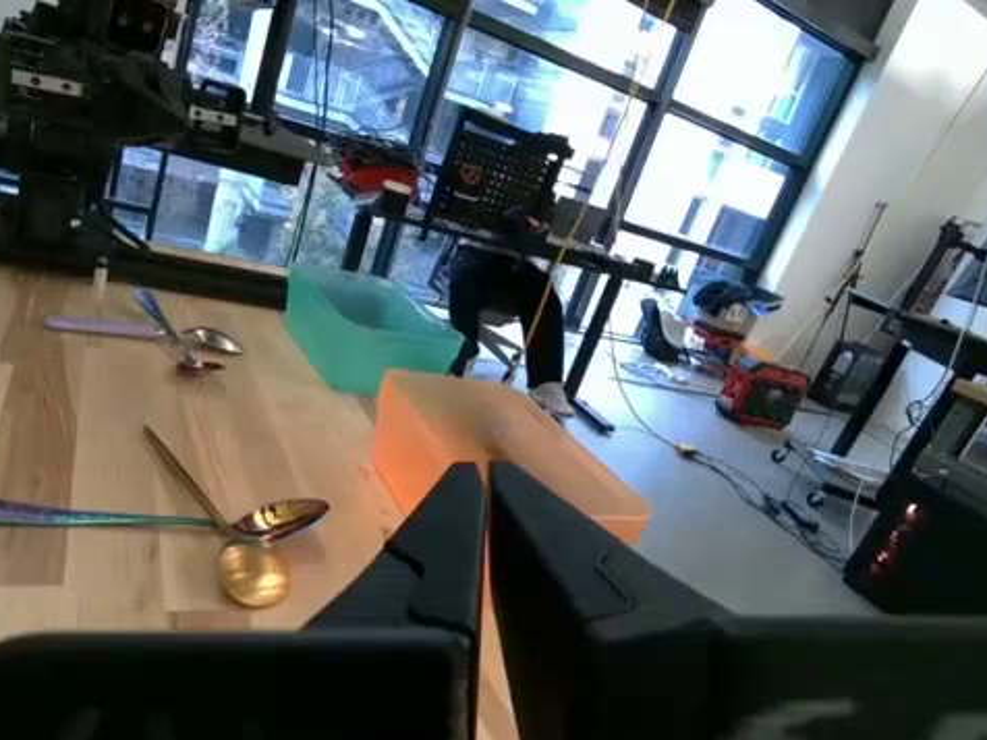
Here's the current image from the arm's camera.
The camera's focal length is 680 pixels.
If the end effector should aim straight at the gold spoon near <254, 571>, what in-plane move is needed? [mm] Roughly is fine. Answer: left: 98 millimeters; down: 163 millimeters
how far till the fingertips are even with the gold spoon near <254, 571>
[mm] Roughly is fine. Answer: 196 millimeters
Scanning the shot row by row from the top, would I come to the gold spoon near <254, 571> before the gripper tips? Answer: no
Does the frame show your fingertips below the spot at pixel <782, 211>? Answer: yes
